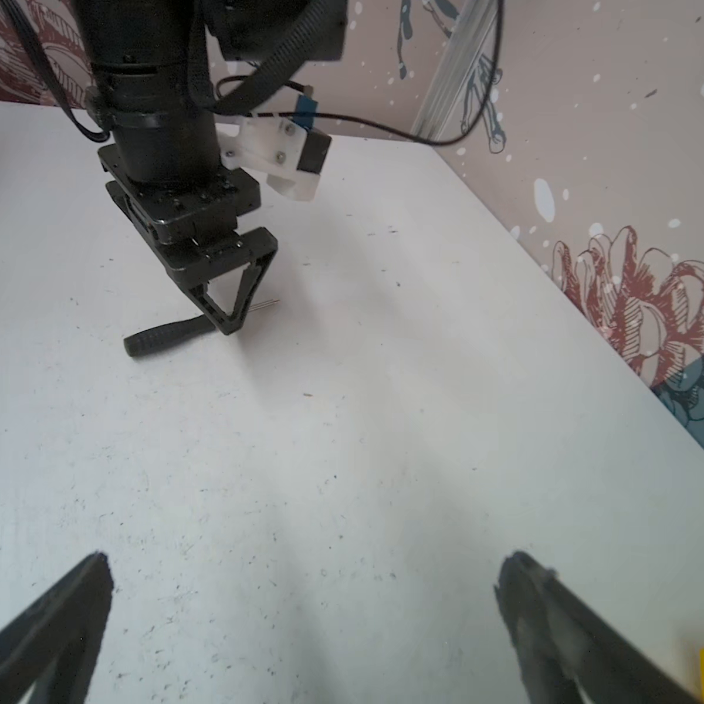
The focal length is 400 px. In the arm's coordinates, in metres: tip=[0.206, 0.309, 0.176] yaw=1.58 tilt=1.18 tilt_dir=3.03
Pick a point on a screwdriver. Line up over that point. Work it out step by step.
Screwdriver: pixel (161, 341)
Where the gripper would land: (217, 645)
Gap right in the picture ≈ -0.069 m
Gap up in the picture ≈ 0.182 m
Picture right, in the arm's axes = (cos(yaw), sin(yaw)) = (cos(1.58), sin(1.58)) = (-0.009, 1.000)
Picture up, in the arm's axes = (-sin(yaw), cos(yaw)) = (-1.000, -0.009)
Move = gap right * picture right + gap up * picture up = -0.069 * (-0.009, 1.000) + 0.182 * (-1.000, -0.009) = (-0.181, -0.071) m
Goal = tip + move = (0.206, 0.309) + (-0.181, -0.071) = (0.025, 0.238) m
Distance to move = sqrt((-0.181)^2 + (-0.071)^2) = 0.194 m
Already lined up (within 0.02 m)? 0.194 >= 0.02, so no
